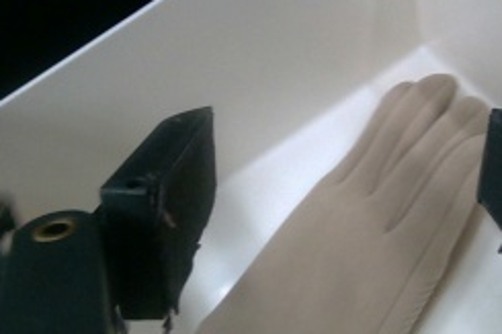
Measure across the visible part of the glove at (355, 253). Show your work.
Real span ≈ 8.3 cm
Endpoints: (298, 207), (422, 308)
Span in pixels = sqrt((422 - 298)^2 + (308 - 207)^2) = 160 px
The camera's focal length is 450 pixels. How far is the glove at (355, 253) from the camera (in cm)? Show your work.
Depth = focal length * real span / span in pixels = 450 * 8.3 / 160 = 23.3 cm
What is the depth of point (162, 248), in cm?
7.2
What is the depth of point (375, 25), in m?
0.278
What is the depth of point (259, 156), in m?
0.297
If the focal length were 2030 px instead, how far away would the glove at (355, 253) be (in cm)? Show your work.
Depth = focal length * real span / span in pixels = 2030 * 8.3 / 160 = 105.3 cm
